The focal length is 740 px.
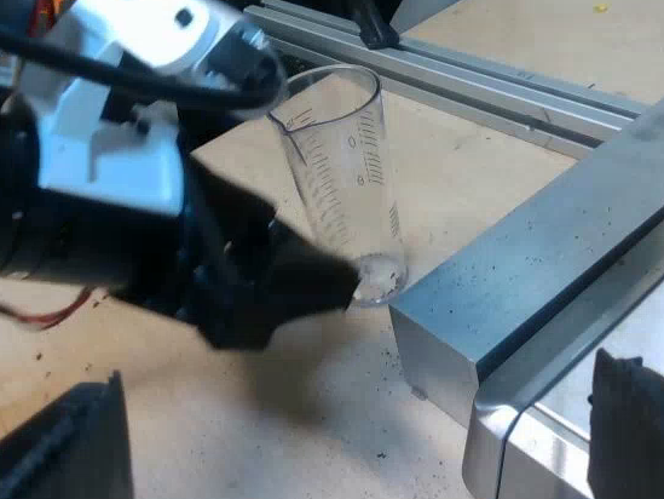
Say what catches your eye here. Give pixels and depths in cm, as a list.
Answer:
- metal rail (462, 69): 50.2 cm
- tabletop (318, 440): 32.5 cm

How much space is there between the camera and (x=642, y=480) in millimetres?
91

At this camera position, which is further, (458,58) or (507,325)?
(458,58)

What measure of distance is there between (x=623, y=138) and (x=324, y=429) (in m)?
0.199

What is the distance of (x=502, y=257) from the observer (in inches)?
12.31

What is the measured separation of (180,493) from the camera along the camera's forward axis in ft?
1.053

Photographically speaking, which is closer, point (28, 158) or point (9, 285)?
point (28, 158)

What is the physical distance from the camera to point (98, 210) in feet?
0.822

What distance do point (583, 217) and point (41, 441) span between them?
280mm

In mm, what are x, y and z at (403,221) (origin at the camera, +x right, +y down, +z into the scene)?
(42, -17, 430)

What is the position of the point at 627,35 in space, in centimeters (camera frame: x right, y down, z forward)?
(21.4, -15.5, 53.7)

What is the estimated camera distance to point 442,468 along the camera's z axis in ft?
0.985

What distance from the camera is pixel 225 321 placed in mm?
253

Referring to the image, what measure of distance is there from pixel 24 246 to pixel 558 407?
0.181 meters

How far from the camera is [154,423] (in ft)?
1.164

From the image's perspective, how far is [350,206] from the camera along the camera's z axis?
34.3cm

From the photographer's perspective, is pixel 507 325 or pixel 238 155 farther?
pixel 238 155

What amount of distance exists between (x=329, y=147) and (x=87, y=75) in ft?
0.451
